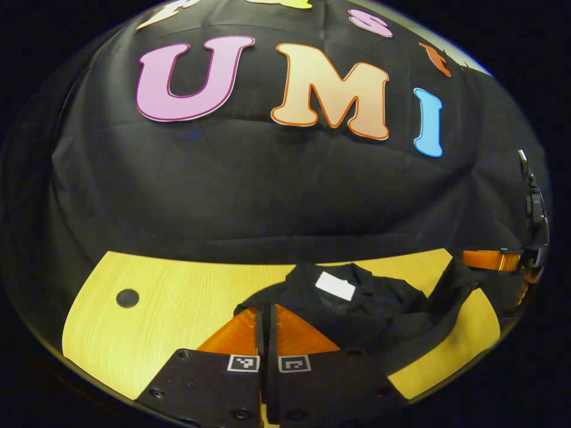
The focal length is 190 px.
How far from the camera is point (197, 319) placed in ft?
0.727

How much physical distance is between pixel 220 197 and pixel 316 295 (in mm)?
336

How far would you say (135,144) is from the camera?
0.328m

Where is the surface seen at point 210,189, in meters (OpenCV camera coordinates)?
(-0.181, -0.069, 0.431)

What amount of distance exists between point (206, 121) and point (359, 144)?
37.3 centimetres

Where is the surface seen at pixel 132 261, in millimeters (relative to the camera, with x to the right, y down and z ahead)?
(-330, 119, 297)

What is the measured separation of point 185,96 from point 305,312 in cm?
55.8

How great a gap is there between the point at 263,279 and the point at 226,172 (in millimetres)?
282

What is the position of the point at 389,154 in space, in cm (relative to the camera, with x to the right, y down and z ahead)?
(29.8, -19.0, 44.9)

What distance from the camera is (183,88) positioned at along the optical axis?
11.58 inches

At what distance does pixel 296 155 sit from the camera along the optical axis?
421mm

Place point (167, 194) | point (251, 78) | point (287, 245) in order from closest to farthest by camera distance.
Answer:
point (251, 78) → point (167, 194) → point (287, 245)

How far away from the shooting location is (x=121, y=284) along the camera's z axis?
0.231 metres

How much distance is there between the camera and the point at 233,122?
35.6 cm

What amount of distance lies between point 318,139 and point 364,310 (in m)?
0.418

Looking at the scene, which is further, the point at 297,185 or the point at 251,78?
the point at 297,185

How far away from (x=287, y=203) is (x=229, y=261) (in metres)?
0.287

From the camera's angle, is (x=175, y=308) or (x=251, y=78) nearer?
(x=175, y=308)

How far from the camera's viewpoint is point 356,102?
0.365m

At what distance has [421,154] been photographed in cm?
45.5

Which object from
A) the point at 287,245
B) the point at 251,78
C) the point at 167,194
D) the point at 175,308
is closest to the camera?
the point at 175,308

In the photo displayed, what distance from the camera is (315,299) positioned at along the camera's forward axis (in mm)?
297

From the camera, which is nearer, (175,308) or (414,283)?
(175,308)
